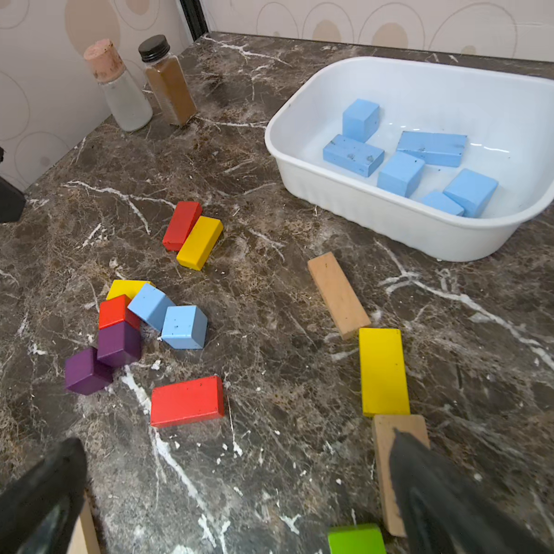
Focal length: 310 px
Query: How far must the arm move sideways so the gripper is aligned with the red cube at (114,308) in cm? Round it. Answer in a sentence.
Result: In the left-right direction, the red cube at (114,308) is displaced from the claw by 13 cm left.
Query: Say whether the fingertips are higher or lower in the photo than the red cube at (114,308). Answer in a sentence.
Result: In the photo, the fingertips appear lower than the red cube at (114,308).
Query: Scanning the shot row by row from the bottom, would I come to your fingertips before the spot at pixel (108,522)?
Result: No.
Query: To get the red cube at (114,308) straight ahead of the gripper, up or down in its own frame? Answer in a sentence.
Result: To aim directly at the red cube at (114,308), the end effector must shift, in its own frame, down.
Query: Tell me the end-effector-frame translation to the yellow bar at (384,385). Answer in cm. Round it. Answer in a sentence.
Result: In the gripper's frame, the offset from the fingertips to the yellow bar at (384,385) is 11 cm right, 8 cm down and 11 cm forward.
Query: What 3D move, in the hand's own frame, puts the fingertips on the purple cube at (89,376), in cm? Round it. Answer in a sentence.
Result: In the gripper's frame, the offset from the fingertips to the purple cube at (89,376) is 14 cm left, 11 cm down and 15 cm forward.
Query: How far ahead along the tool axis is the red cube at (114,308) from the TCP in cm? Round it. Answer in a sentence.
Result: The gripper's remaining advance to be level with the red cube at (114,308) is 20 cm.
